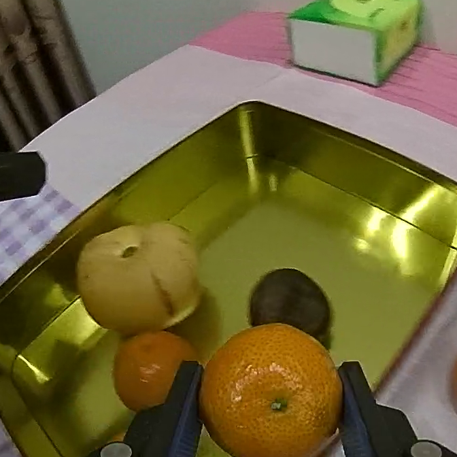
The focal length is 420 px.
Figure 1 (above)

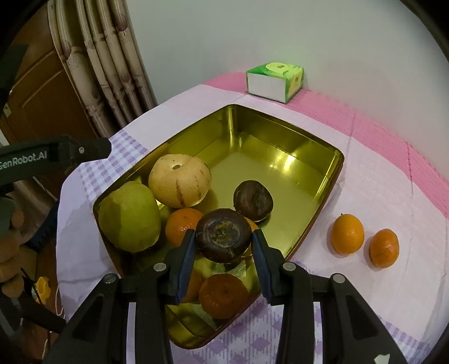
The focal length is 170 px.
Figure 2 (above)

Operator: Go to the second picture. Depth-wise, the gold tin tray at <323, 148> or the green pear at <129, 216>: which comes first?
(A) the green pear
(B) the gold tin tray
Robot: A
